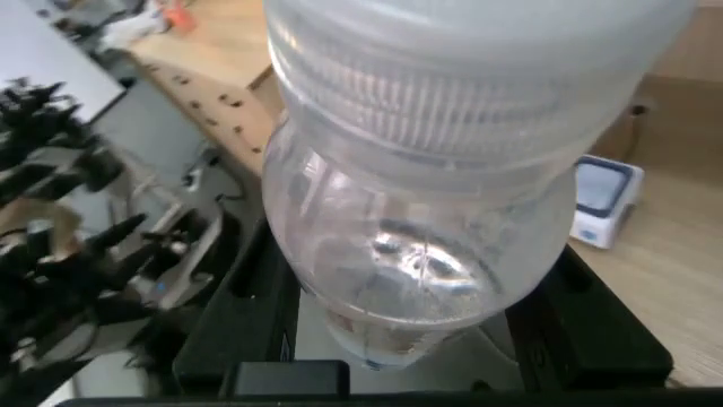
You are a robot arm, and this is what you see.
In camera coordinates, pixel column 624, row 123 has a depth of 64.6 centimetres.
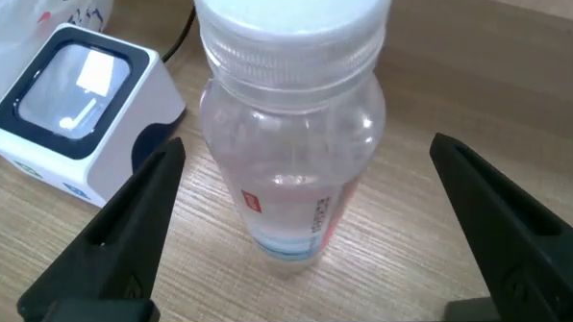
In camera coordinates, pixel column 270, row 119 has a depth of 7.0 centimetres.
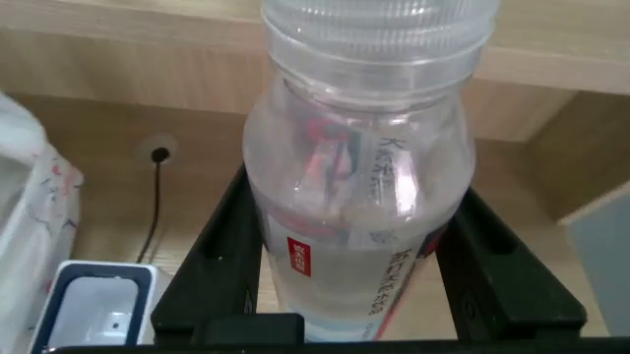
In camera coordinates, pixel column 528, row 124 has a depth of 50.3 centimetres.
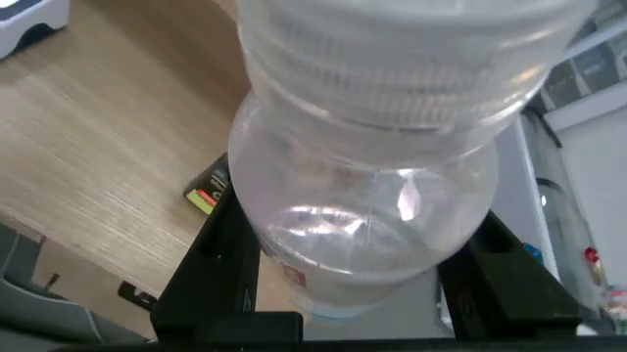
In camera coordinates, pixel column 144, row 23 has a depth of 48.3 centimetres.
